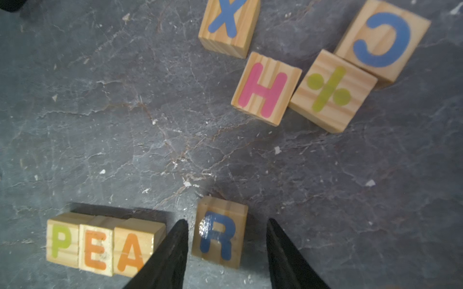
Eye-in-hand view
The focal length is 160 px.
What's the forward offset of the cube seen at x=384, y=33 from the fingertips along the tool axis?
approximately 31 mm

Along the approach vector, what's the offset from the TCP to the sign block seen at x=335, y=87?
approximately 23 mm

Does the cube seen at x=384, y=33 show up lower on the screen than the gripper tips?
no

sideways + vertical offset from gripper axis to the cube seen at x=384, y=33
right: 77 mm, up: 96 mm

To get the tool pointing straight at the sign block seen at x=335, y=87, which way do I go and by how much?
right: 55 mm, up: 73 mm

